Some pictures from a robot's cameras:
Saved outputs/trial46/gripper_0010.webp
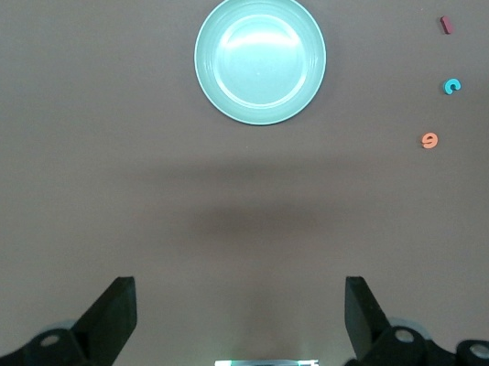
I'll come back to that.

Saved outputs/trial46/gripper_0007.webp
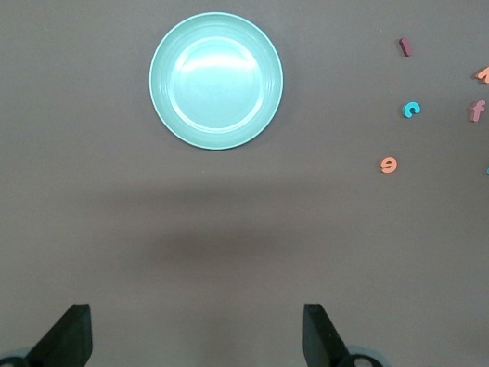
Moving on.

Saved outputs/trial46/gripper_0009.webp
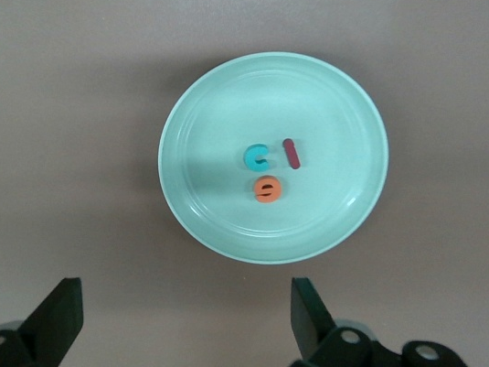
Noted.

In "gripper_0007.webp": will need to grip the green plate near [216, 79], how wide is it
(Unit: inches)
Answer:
7.8 inches
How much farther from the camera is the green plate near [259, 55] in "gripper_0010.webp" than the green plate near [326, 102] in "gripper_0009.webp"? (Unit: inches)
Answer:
9.6 inches
